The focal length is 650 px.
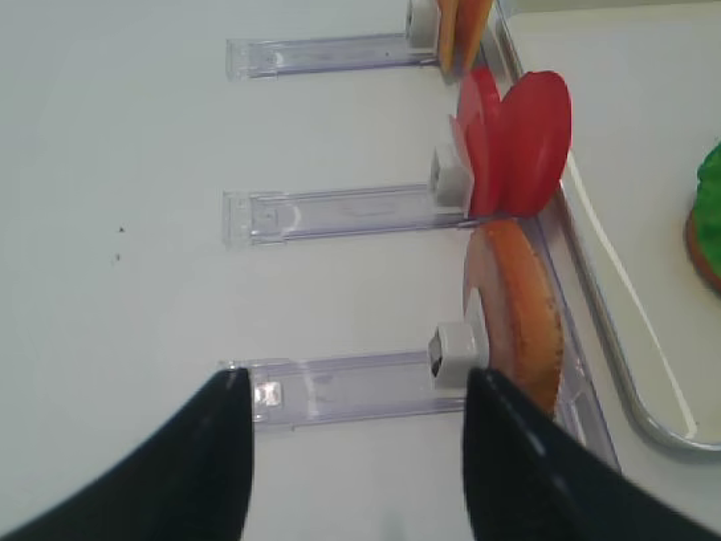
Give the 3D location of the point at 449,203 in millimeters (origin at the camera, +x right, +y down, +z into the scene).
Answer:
(52, -39, 374)

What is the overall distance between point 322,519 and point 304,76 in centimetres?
30.8

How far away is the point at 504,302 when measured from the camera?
0.25m

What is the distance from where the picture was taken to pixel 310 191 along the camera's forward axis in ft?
1.35

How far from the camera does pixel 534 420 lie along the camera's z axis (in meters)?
0.10

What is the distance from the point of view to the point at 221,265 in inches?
15.16

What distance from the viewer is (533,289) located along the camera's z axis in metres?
0.25

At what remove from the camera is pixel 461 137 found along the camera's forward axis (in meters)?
0.37

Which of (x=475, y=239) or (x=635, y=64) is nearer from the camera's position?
(x=475, y=239)

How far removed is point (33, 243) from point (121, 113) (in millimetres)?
115

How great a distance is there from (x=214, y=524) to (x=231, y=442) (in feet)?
0.04

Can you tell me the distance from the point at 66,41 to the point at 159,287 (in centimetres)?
25.3

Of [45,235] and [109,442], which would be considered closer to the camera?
[109,442]

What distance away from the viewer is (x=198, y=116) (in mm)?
456

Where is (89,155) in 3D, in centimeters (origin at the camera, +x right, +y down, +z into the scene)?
(-18.4, -7.8, 43.9)

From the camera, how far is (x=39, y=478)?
12.76 inches

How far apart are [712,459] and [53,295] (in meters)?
0.35

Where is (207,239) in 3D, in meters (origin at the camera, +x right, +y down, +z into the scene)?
(-0.094, -0.019, 0.397)

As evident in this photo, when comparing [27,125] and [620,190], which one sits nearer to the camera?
[620,190]

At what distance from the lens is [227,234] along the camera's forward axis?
398mm

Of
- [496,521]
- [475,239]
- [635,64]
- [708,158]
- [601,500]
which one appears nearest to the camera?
[601,500]

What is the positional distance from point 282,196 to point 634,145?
0.740 feet

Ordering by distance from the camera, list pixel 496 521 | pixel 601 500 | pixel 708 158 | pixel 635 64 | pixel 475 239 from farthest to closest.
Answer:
pixel 635 64 > pixel 708 158 > pixel 475 239 > pixel 496 521 > pixel 601 500
